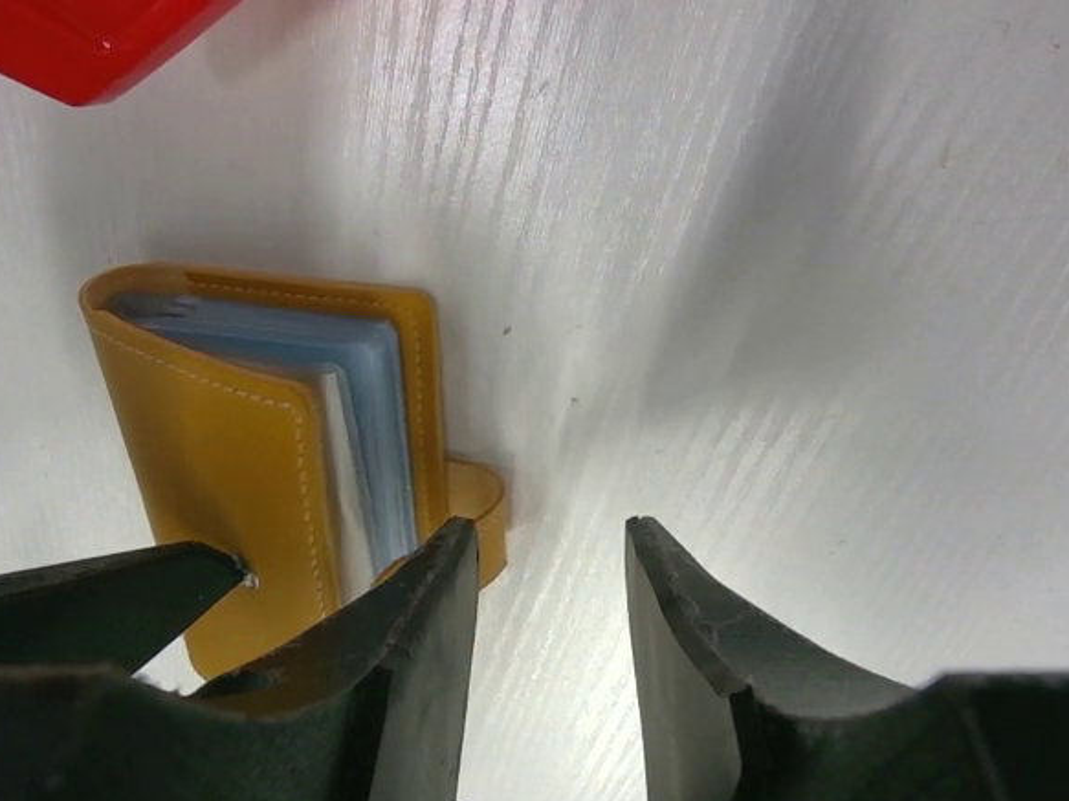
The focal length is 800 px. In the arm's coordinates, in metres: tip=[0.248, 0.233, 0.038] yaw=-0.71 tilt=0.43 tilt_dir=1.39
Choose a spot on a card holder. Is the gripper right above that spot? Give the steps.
Card holder: pixel (219, 420)
Going straight down, the gripper lands at: (583, 446)
Offset right in the picture ~ -0.061 m
Offset up in the picture ~ 0.019 m
Picture right, in the arm's axes = (cos(yaw), sin(yaw)) = (cos(-0.71), sin(-0.71)) = (0.758, -0.652)
Picture up, in the arm's axes = (-sin(yaw), cos(yaw)) = (0.652, 0.758)
Move = offset right * picture right + offset up * picture up = -0.061 * (0.758, -0.652) + 0.019 * (0.652, 0.758) = (-0.034, 0.054) m
New position = tip + move = (0.248, 0.233) + (-0.034, 0.054) = (0.214, 0.287) m
Length of the move = sqrt((-0.034)**2 + 0.054**2) = 0.064 m
Lined up (within 0.02 m)? 0.064 >= 0.02, so no
